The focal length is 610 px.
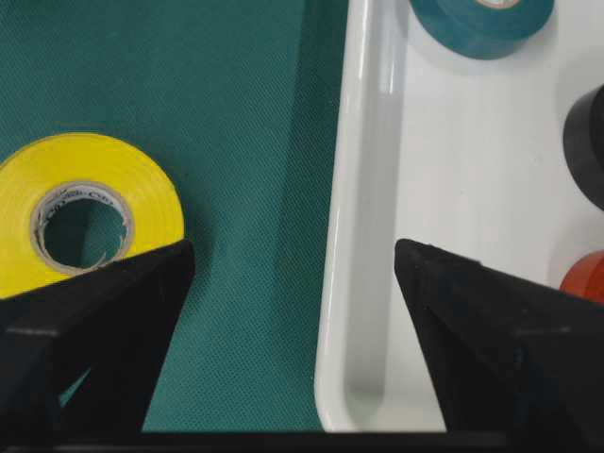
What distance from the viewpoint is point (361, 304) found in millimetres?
263

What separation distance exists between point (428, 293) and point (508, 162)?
7.51 inches

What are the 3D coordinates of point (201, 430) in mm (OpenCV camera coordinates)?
(-37, 76, 238)

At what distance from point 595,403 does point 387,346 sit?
0.19 meters

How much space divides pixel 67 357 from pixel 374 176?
0.20 meters

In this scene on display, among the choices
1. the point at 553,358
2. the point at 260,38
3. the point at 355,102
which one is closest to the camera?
the point at 553,358

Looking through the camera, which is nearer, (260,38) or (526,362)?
(526,362)

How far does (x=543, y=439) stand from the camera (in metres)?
0.08

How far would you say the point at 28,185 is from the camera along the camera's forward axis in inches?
8.90

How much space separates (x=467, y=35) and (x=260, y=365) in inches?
7.07

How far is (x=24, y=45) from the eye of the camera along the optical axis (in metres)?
0.26

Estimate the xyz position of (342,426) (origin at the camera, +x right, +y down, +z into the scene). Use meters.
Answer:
(0.015, 0.065, 0.211)

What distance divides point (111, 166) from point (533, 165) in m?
0.20

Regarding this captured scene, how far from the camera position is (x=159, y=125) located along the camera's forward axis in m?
0.26

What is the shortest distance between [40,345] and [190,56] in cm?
21.0

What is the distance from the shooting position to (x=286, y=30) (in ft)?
0.94

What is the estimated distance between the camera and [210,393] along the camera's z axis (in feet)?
0.80

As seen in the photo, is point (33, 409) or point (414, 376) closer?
point (33, 409)

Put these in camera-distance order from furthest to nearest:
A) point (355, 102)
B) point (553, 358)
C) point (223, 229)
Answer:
point (223, 229)
point (355, 102)
point (553, 358)

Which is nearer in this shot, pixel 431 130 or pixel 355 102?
pixel 355 102

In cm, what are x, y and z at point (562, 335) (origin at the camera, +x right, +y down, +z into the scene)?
(3.7, 1.4, 8.5)

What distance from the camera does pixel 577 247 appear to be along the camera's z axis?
296 millimetres

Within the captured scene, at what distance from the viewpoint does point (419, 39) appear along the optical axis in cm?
29.9
